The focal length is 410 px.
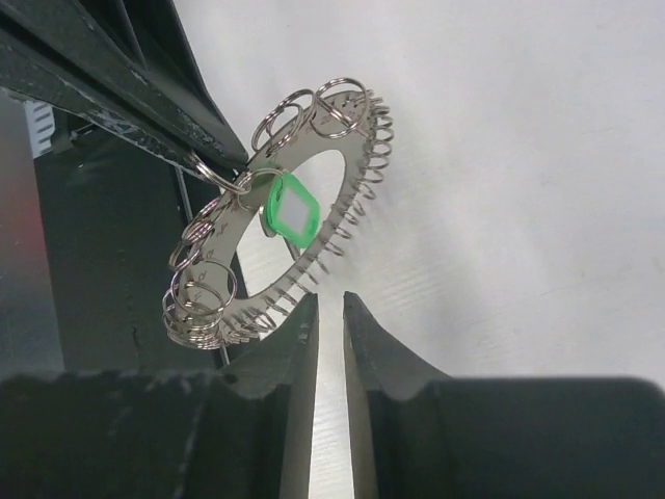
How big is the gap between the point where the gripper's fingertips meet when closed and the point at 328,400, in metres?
0.160

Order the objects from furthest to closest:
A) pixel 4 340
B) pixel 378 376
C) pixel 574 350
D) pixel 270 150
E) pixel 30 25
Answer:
pixel 4 340
pixel 574 350
pixel 270 150
pixel 30 25
pixel 378 376

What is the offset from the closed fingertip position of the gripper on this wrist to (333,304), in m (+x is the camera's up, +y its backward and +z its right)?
(-0.018, -0.145, 0.001)

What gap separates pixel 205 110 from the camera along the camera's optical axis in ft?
0.412

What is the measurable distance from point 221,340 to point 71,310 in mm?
239

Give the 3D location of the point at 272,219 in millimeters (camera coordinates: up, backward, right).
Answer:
(12, -137, -21)

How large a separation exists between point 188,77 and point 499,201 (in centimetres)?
22.2

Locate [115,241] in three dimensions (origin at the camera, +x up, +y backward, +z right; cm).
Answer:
(1.1, -33.8, -18.3)

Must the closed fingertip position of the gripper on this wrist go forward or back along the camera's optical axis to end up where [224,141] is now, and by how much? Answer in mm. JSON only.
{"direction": "back", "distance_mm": 27}

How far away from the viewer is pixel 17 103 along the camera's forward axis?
38.8 centimetres

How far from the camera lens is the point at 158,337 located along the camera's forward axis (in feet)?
1.040

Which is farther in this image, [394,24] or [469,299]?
[394,24]

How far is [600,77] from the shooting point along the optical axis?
0.919 ft

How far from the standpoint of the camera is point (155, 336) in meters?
0.317

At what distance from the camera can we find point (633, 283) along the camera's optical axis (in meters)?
0.256

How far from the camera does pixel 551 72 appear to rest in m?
0.288

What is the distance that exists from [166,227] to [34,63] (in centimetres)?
24.0

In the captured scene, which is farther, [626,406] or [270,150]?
[270,150]

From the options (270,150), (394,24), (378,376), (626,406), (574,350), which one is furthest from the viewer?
(394,24)

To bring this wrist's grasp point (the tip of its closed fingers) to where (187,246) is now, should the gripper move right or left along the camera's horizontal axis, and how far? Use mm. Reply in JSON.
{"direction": "left", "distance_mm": 56}

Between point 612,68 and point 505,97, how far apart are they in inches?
2.85

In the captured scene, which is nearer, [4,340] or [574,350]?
[574,350]

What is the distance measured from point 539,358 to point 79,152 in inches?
16.00

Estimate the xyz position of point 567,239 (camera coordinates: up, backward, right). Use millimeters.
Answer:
(10, -268, 156)

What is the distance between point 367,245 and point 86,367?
0.808ft

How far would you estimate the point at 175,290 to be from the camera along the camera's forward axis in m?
0.146

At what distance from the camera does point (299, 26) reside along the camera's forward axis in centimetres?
33.8
